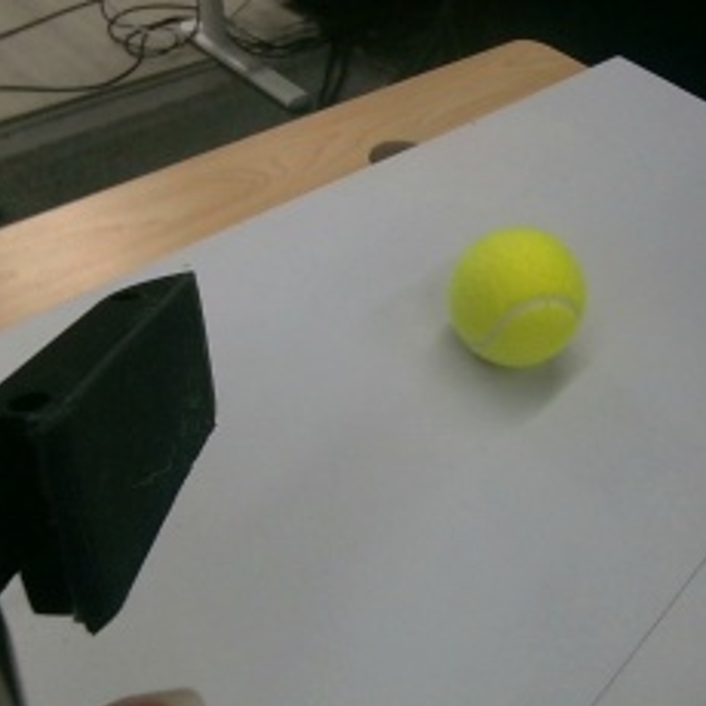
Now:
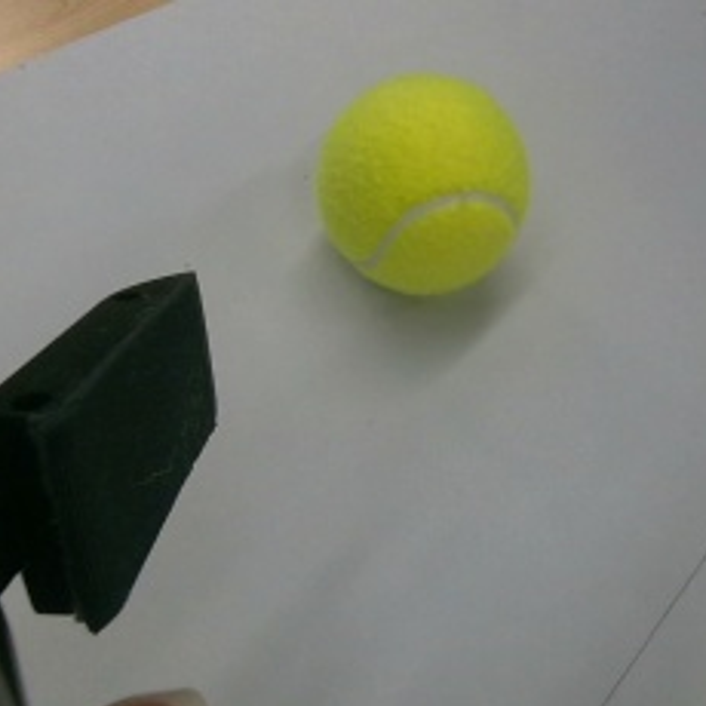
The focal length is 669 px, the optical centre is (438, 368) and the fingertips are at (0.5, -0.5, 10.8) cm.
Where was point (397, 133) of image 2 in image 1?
[505, 261]
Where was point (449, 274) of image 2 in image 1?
[533, 352]
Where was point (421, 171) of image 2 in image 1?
[522, 284]
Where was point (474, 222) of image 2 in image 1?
[553, 317]
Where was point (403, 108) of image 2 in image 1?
[508, 247]
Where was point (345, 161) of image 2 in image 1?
[471, 278]
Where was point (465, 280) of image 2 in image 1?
[543, 356]
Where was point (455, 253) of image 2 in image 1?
[539, 337]
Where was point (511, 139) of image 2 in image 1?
[575, 265]
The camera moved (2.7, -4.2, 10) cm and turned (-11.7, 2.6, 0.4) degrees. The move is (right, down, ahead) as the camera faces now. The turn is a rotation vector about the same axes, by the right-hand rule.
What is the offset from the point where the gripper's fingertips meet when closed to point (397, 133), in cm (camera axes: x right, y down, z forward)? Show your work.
In image 1: (505, 261)
Lens distortion: small
With the camera's turn undone = (505, 261) rotated by (11.7, -2.6, -0.4) degrees = (476, 114)
Parallax in x = 476 - 397 = 79 px
Pixels from centre = 476 - 438 = 38 px
Depth = (focal length · move right - pixels from centre · move ahead) / parallax = (669 · 2.7 - 38 · 10) / 79 = (1806.3 - 380) / 79 = 1426.3 / 79 = 18.1 cm
Right of the camera = (x - centre x) · depth / focal length = (397 - 438) · 18.1 / 669 = -1.1 cm
Down from the camera = (y - centre y) · depth / focal length = (133 - 368) · 18.1 / 669 = -6.4 cm
Offset = (right, down, depth) - fingertips = (-1.1, -6.4, 18.1) - (0.5, -0.5, 10.8) = (-1.6, -5.9, 7.3) cm
If I closed now, would that point be between the fingertips? no
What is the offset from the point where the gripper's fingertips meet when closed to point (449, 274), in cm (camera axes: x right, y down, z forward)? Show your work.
In image 1: (533, 352)
Lens distortion: small
With the camera's turn undone = (533, 352) rotated by (11.7, -2.6, -0.4) degrees = (504, 213)
Parallax in y = 213 - 274 = -61 px
Pixels from centre = 213 - 368 = -155 px
Depth = (focal length · move down - pixels from centre · move ahead) / parallax = (669 · (-4.2) - (-155) · 10) / (-61) = (-2809.8 - (-1550)) / (-61) = -1259.8 / (-61) = 20.7 cm
Right of the camera = (x - centre x) · depth / focal length = (449 - 438) · 20.7 / 669 = 0.3 cm
Down from the camera = (y - centre y) · depth / focal length = (274 - 368) · 20.7 / 669 = -2.9 cm
Offset = (right, down, depth) - fingertips = (0.3, -2.9, 20.7) - (0.5, -0.5, 10.8) = (-0.2, -2.4, 9.9) cm
If I closed now, would that point be between the fingertips? no
